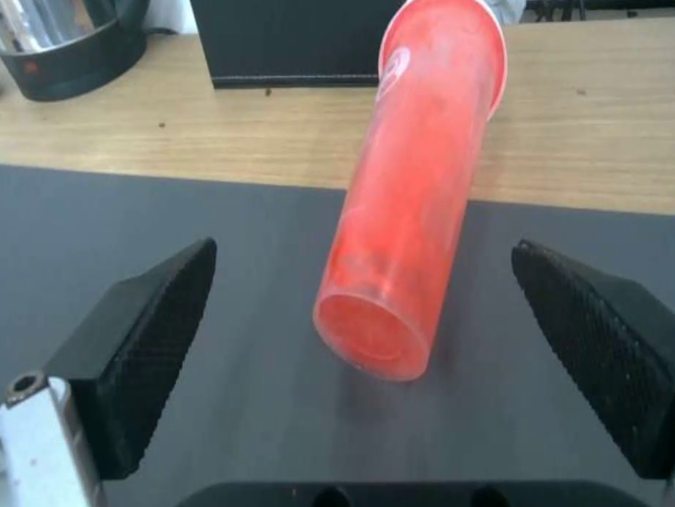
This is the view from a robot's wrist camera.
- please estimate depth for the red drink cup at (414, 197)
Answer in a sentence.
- From where the picture was taken, the red drink cup at (414, 197) is about 165 mm away.
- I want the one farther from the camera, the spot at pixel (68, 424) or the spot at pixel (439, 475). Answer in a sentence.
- Of the spot at pixel (68, 424) and the spot at pixel (439, 475), the one farther from the camera is the spot at pixel (439, 475).
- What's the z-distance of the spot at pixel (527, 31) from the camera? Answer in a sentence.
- The camera's distance to the spot at pixel (527, 31) comes out to 388 mm.
